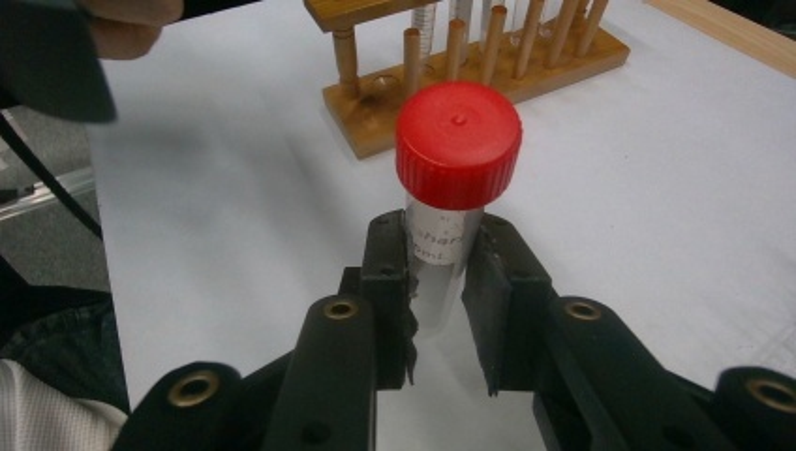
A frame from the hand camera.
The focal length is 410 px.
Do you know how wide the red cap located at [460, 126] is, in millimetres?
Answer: ~18 millimetres.
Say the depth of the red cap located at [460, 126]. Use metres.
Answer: ~0.059 metres.
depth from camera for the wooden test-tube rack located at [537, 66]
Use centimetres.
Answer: ~30.9 centimetres.
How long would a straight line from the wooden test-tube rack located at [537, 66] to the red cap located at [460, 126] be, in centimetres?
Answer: ~29.0 centimetres.
